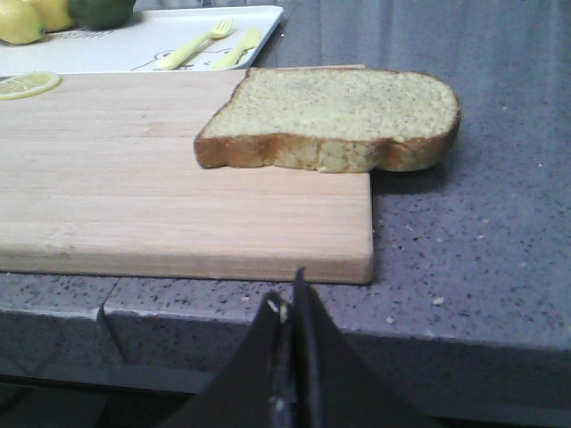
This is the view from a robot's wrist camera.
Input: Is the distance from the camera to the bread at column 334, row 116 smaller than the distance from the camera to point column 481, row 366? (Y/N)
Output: N
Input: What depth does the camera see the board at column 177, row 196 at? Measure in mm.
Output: 229 mm
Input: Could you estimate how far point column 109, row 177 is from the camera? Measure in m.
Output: 0.251 m
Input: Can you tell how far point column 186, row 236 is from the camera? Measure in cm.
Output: 20.2 cm
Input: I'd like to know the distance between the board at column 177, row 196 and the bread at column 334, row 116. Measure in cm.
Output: 9.9 cm
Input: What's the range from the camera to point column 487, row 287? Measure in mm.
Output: 184 mm
